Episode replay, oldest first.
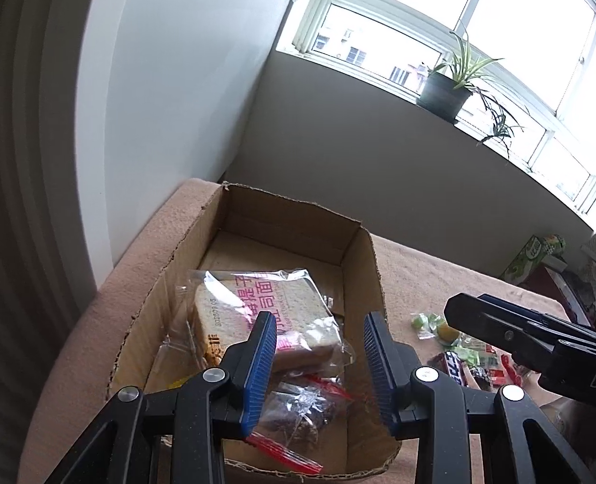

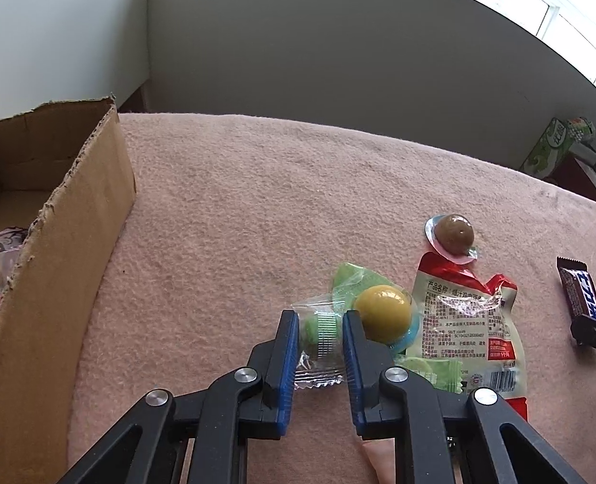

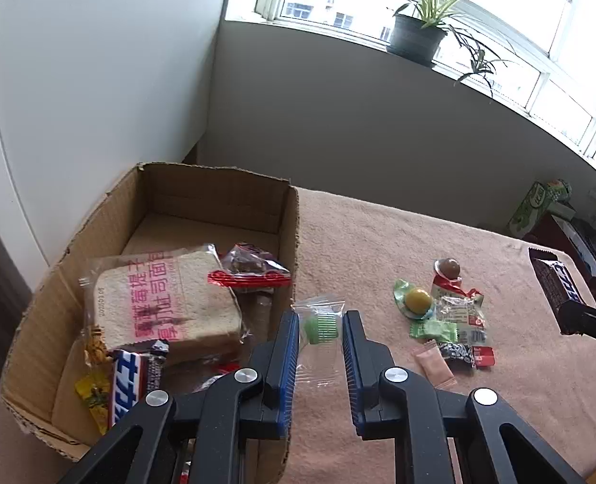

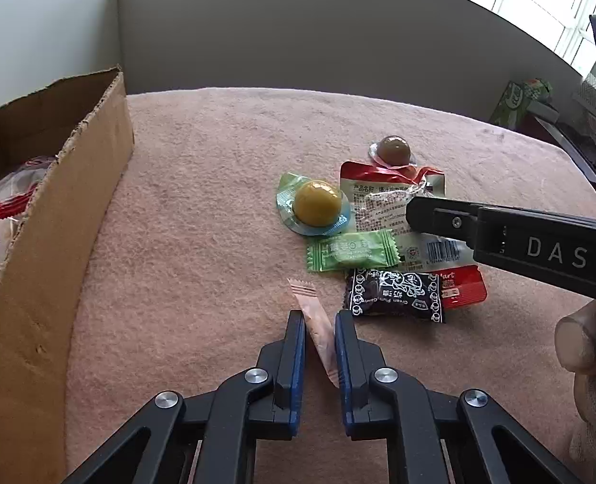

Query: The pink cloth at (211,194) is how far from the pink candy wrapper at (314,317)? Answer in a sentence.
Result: In the real scene, the pink candy wrapper at (314,317) and the pink cloth at (211,194) are separated by 9.8 centimeters, point to point.
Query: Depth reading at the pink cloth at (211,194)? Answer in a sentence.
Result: Relative to the camera, the pink cloth at (211,194) sits at a depth of 17.0 centimeters.
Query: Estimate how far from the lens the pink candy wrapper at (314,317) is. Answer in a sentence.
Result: Looking through the camera, the pink candy wrapper at (314,317) is about 12.2 centimeters away.
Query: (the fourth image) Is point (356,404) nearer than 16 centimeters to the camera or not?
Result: Yes.
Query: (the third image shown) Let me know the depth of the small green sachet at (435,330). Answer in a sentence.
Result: Relative to the camera, the small green sachet at (435,330) sits at a depth of 24.7 centimeters.
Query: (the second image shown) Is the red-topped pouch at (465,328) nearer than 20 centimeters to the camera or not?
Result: Yes.
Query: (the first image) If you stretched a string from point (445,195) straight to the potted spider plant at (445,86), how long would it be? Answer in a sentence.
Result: The segment joining point (445,195) and the potted spider plant at (445,86) has a length of 34.6 centimeters.
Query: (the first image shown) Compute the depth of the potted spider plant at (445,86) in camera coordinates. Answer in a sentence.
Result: Seen from the camera, the potted spider plant at (445,86) lies at a depth of 64.8 centimeters.
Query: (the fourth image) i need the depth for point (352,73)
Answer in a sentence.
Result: The estimated depth of point (352,73) from the camera is 64.6 centimeters.
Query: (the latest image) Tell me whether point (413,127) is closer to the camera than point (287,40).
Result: Yes.
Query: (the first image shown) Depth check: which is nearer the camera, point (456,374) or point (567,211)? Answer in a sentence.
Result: Measured from the camera, the closer of point (456,374) and point (567,211) is point (456,374).
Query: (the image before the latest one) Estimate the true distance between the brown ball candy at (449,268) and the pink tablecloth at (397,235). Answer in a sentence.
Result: distance from the brown ball candy at (449,268) to the pink tablecloth at (397,235) is roughly 7.7 centimeters
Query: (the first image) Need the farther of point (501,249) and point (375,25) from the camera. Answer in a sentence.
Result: Looking at point (501,249) and point (375,25), the one further back is point (375,25).
